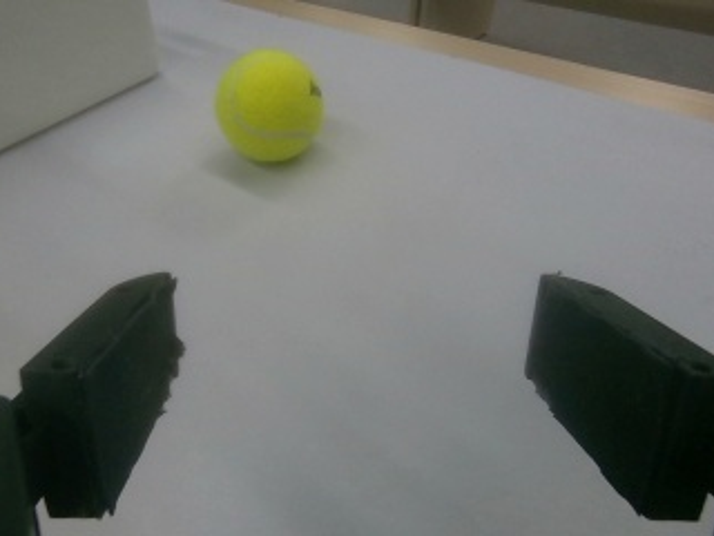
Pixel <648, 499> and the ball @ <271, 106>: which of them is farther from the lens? The ball @ <271, 106>.
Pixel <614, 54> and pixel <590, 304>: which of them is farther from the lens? Pixel <614, 54>.
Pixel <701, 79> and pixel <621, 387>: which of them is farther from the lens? Pixel <701, 79>.
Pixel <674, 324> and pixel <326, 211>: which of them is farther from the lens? Pixel <326, 211>.
